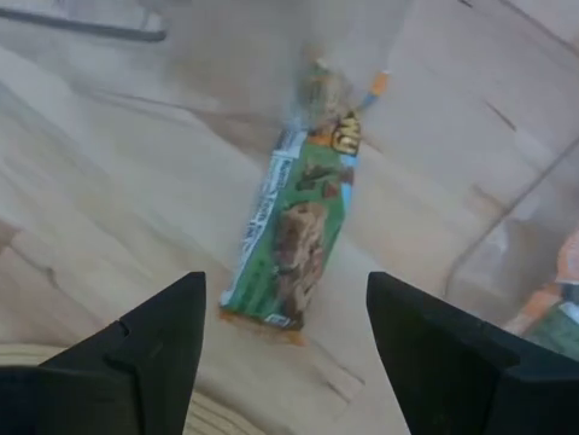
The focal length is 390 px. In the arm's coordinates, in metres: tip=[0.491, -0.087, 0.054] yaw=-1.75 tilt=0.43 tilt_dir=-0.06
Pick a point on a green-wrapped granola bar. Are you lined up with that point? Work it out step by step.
Green-wrapped granola bar: at (299, 230)
Spot straight below the gripper: (285, 275)
Gap right in the picture ≈ 0.006 m
Gap up in the picture ≈ 0.018 m
Picture right, in the arm's axes = (cos(yaw), sin(yaw)) = (cos(-1.75), sin(-1.75)) = (-0.178, -0.984)
Picture up, in the arm's axes = (-sin(yaw), cos(yaw)) = (0.984, -0.178)
Move = gap right · picture right + gap up · picture up = 0.006 · (-0.178, -0.984) + 0.018 · (0.984, -0.178) = (0.017, -0.009) m
New position = tip + move = (0.491, -0.087) + (0.017, -0.009) = (0.508, -0.096) m
Length of the move = √(0.017² + (-0.009)²) = 0.019 m
Lined up (within 0.02 m)? 0.019 < 0.02, so yes
